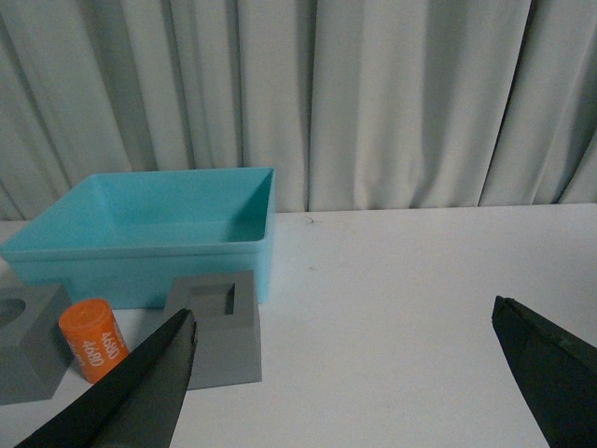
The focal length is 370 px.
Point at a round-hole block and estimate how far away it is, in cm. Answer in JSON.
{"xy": [23, 340], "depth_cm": 34.3}
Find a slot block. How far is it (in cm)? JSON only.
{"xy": [219, 327], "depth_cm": 34.9}
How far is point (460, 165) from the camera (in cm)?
66.0
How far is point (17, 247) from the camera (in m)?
0.457
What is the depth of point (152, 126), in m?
0.594
